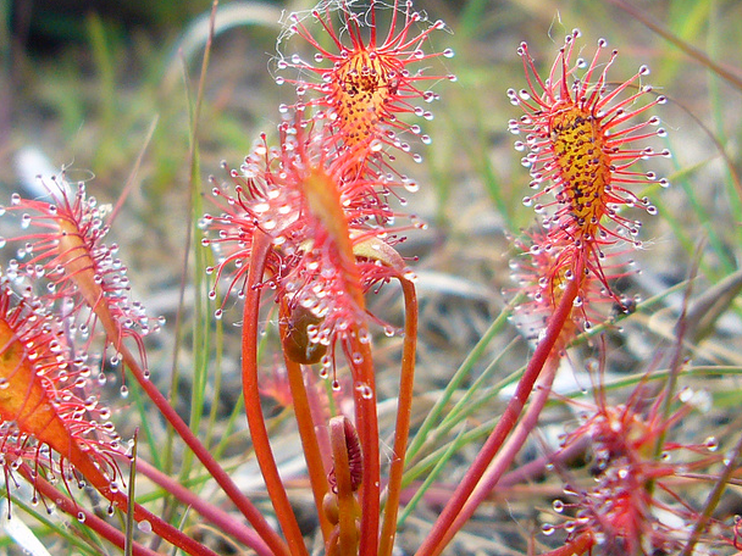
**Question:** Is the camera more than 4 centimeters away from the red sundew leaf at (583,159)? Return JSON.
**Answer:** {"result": true}

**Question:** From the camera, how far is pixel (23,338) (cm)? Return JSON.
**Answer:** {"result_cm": 8.2}

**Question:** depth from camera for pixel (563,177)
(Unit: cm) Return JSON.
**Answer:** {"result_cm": 8.2}

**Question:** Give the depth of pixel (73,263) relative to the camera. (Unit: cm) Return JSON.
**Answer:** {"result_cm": 8.6}

